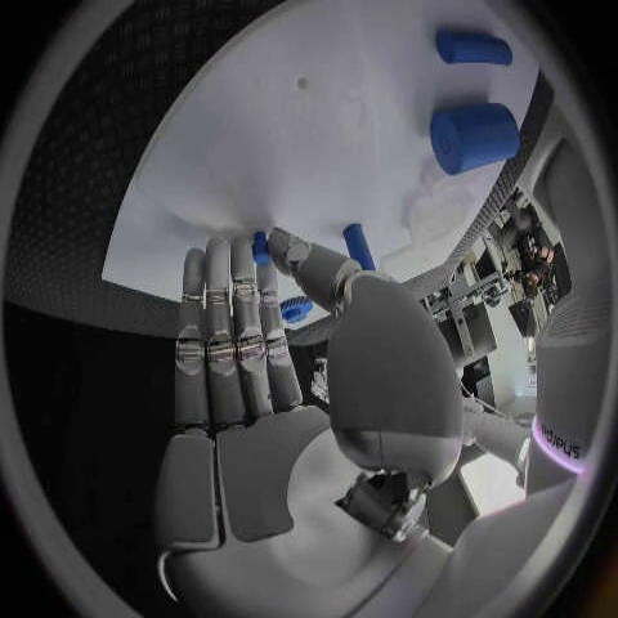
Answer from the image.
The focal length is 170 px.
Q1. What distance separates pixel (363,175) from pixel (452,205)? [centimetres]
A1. 13.3 centimetres

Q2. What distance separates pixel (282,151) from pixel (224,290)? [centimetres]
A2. 6.8 centimetres

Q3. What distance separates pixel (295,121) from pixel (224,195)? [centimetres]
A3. 5.0 centimetres

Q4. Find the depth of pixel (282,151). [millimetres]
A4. 75 millimetres

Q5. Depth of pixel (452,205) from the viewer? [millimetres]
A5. 140 millimetres

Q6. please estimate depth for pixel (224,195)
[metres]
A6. 0.084 metres

